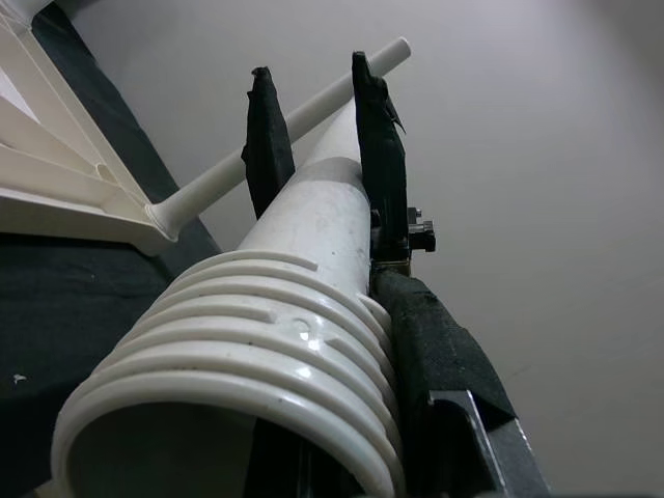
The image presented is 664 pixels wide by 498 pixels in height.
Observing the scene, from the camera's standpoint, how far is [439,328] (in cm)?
7.0

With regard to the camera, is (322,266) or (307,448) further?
(322,266)

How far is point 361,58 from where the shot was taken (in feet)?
0.478

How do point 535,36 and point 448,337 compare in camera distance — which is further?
point 535,36

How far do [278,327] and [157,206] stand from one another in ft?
1.354

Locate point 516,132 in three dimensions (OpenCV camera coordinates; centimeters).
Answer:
(35.5, -22.3, 81.4)

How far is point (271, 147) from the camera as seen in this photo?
15.2 centimetres

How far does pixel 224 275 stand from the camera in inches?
2.79

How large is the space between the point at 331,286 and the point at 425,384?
0.069ft

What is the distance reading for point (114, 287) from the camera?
0.324m

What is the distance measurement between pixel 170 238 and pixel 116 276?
104mm

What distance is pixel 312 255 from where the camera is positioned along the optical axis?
80 millimetres

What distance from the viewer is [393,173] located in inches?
5.70

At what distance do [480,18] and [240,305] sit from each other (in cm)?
93.2

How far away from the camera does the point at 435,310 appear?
2.93 inches

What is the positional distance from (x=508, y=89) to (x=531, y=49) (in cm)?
9.3

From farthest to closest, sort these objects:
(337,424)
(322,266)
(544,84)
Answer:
(544,84) > (322,266) > (337,424)

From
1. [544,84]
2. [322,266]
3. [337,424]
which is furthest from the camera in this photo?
[544,84]

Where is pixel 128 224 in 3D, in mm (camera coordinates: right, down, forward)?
(-181, -19, 368)

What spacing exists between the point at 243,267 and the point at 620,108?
0.986 metres

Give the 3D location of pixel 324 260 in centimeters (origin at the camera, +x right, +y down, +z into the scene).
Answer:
(-0.2, 0.3, 8.0)

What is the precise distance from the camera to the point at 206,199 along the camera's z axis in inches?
17.38

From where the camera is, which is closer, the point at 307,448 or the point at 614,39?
the point at 307,448
